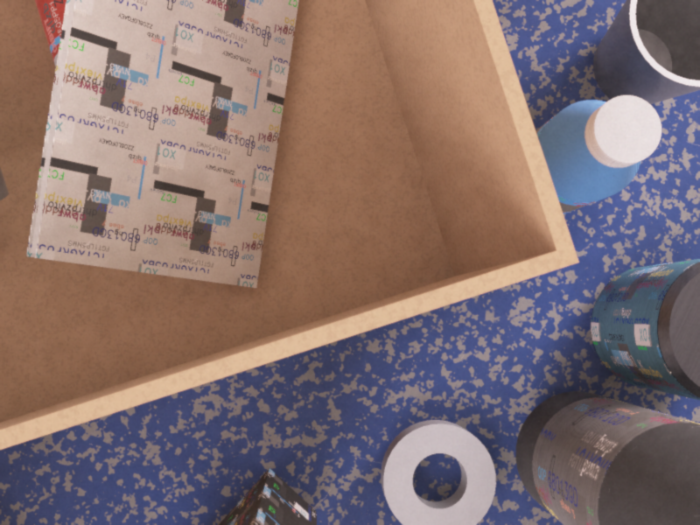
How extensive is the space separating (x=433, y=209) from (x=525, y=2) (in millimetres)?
144

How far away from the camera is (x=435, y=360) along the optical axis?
0.524 meters

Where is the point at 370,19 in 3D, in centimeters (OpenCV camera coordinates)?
(1.3, -14.9, 53.1)

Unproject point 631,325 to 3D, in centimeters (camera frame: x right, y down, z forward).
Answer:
(14.9, 3.3, 45.9)

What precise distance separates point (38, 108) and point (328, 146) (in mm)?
175

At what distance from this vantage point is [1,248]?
1.683 feet

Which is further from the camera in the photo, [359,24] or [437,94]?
[359,24]

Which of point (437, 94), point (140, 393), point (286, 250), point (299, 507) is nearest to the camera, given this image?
point (140, 393)

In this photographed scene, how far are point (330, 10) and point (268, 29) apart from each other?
4.9cm

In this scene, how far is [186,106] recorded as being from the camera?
1.537ft

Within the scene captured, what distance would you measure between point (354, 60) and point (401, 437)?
0.229m

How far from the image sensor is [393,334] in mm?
524

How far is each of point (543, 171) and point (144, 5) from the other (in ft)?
0.803

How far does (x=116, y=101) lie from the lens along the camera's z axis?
44.1 cm

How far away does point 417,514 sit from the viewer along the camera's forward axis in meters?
0.499

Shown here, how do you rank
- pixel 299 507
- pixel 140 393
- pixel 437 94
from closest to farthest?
pixel 140 393 < pixel 437 94 < pixel 299 507

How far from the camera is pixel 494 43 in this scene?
1.021ft

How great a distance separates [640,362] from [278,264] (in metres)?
0.213

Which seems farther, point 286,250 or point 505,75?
point 286,250

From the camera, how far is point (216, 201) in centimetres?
48.6

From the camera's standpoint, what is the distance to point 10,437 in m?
0.295

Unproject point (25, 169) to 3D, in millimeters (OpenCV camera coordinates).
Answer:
(-194, -56, 516)
